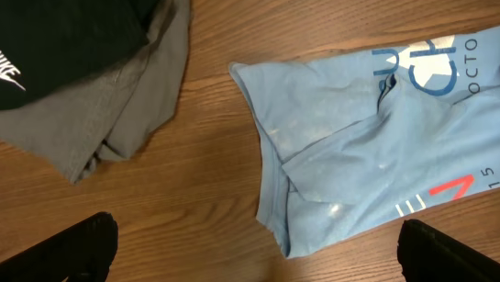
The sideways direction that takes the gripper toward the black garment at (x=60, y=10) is left.
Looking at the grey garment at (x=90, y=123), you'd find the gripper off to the right in this shot.
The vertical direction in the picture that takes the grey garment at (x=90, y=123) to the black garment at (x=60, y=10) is up.
